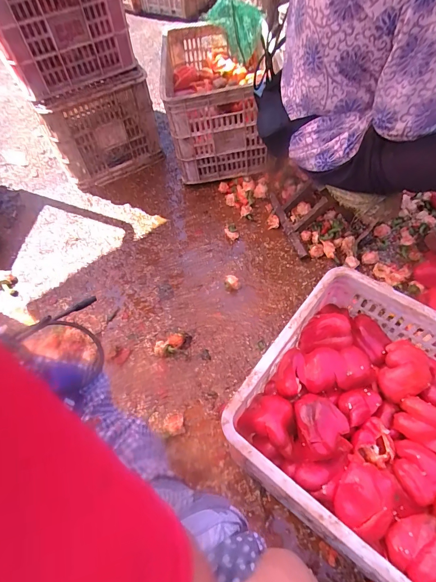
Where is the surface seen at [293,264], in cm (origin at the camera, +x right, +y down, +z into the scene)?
(22.0, -7.8, 97.4)

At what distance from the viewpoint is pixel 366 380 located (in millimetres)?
552

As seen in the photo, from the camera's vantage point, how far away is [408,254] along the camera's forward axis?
3.111 ft

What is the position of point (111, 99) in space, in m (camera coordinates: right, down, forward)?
(-0.346, -0.621, 1.078)

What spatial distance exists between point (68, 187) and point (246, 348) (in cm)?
88.5

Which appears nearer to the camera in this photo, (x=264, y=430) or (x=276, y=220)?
(x=264, y=430)

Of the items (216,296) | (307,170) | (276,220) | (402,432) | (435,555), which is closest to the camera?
(435,555)

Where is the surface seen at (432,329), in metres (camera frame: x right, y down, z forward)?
(0.356, 0.064, 0.551)

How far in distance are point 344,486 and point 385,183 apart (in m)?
0.569

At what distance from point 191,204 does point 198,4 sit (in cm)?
155.3

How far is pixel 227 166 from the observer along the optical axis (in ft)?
3.664

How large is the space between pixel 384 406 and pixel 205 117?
872 mm

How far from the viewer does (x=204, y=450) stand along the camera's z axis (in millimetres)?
722

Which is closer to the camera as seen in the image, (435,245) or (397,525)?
(397,525)

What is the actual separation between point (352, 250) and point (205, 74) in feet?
2.577

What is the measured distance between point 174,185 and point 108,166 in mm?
274

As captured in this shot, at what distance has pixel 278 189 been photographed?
43.28 inches

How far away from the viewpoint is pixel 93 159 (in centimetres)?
114.6

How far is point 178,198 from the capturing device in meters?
1.145

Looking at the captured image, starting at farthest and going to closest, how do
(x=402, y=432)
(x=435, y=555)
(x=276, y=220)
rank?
1. (x=276, y=220)
2. (x=402, y=432)
3. (x=435, y=555)

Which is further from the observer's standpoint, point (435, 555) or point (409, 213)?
point (409, 213)

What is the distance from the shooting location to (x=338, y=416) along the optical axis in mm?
491

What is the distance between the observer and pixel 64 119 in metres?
1.023
